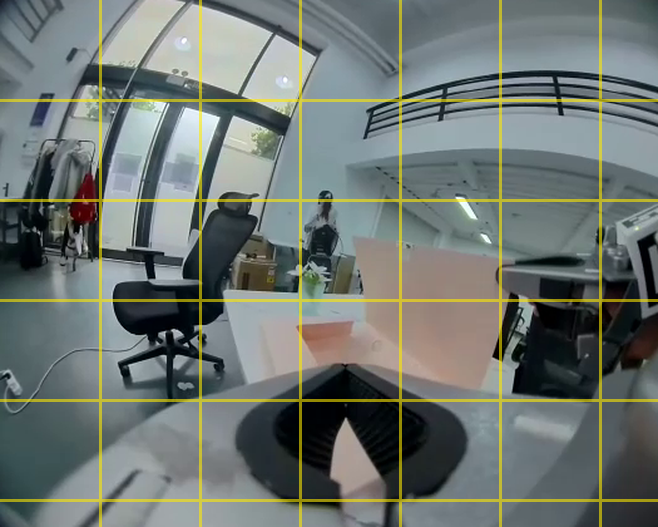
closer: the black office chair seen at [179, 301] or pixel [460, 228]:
the black office chair seen at [179, 301]
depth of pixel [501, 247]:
4.01 m
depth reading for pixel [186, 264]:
1.11 m
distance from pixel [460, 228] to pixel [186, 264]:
6.53 m
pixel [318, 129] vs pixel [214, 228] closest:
pixel [214, 228]
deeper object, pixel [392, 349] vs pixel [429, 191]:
pixel [429, 191]
